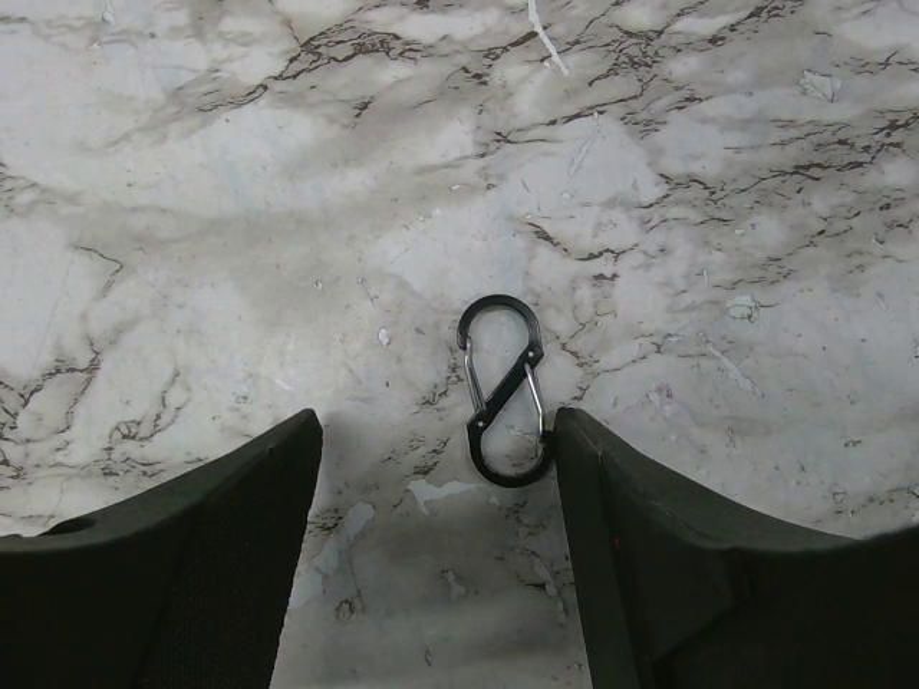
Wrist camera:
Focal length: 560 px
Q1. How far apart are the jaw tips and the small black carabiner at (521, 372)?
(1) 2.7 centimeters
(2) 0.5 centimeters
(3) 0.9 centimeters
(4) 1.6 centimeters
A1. 1

